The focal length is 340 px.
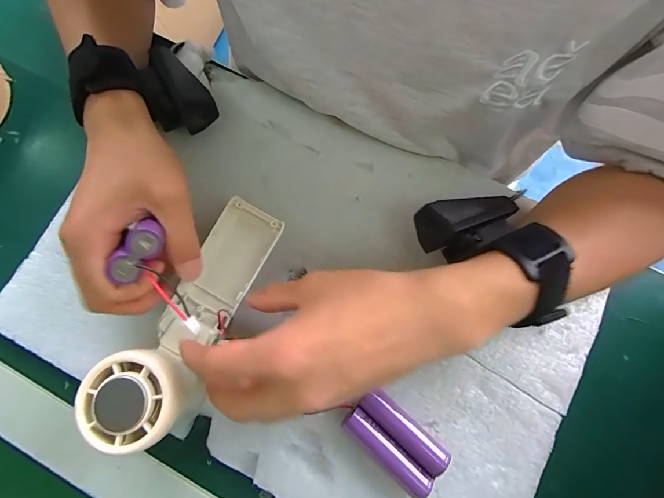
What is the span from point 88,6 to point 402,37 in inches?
9.07

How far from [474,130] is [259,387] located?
215mm

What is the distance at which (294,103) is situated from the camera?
0.288 meters

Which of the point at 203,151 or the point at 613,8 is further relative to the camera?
the point at 203,151

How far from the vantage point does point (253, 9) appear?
21.6 cm

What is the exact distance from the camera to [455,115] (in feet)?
0.759

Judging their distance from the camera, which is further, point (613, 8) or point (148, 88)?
point (148, 88)

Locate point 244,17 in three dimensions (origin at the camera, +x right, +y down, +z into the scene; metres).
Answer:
(-0.056, -0.150, 0.222)

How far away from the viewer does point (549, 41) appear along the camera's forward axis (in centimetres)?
17.0

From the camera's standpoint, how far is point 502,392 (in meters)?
0.241

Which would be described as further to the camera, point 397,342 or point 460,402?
point 460,402

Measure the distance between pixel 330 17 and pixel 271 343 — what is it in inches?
7.41

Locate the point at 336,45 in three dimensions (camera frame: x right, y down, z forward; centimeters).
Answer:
(0.3, -13.0, 21.9)

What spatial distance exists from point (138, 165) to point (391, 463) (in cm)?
24.6

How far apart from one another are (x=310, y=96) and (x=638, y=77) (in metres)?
0.196

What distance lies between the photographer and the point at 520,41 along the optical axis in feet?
0.561

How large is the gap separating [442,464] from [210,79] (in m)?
0.349

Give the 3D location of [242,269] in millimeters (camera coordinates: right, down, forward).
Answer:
(-64, 15, 245)

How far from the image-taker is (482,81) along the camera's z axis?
0.199m

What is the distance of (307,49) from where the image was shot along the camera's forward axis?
0.228 meters

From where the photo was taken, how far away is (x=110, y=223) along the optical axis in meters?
0.192

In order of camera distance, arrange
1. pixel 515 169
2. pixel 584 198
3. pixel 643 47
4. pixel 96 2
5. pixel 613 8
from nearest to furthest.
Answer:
pixel 613 8, pixel 643 47, pixel 584 198, pixel 96 2, pixel 515 169

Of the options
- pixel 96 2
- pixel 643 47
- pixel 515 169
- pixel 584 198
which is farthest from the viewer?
pixel 515 169
